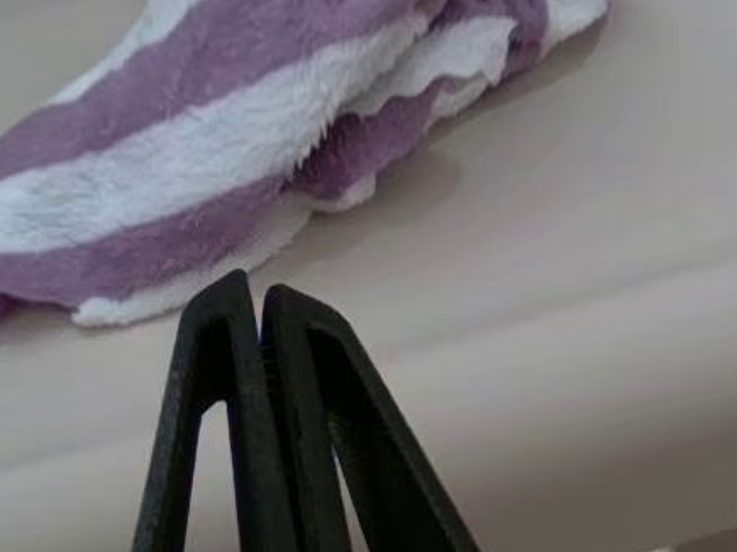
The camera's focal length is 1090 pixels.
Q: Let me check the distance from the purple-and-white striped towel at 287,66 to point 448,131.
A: Around 0.077 meters
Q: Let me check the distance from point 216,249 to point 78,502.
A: Around 0.080 meters
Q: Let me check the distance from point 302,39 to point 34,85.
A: Around 0.137 meters
